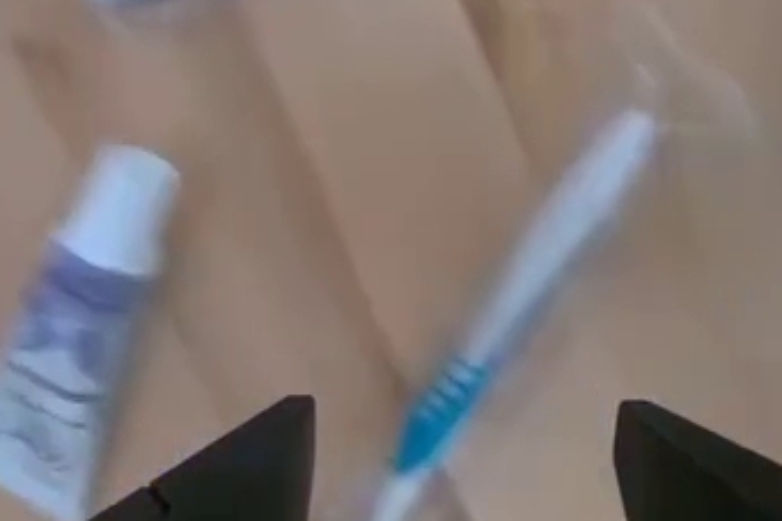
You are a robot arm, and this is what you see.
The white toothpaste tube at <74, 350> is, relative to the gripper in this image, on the left.
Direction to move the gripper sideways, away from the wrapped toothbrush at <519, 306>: left.
